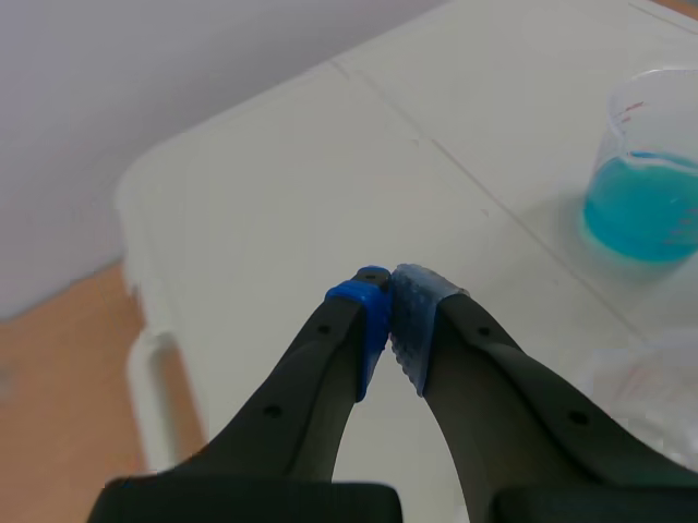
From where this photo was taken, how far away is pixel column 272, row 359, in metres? 0.305 metres.
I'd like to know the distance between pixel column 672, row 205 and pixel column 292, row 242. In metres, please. 0.262 metres.
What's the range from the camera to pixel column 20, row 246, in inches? 23.4 inches.
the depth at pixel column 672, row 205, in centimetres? 24.8 centimetres.
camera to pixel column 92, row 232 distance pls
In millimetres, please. 633 millimetres.
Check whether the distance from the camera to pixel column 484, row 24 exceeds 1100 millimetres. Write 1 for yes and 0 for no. 0
